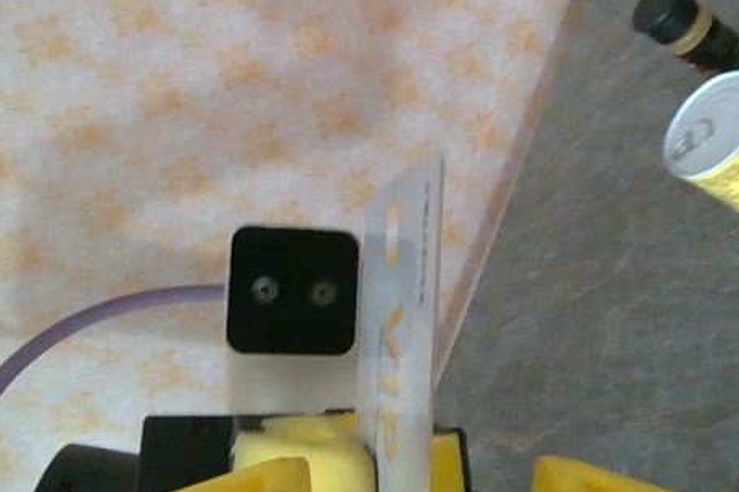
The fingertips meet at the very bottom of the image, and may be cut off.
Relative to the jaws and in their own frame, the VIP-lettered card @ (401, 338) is 0 inches left, 0 inches up and 1 inch forward.
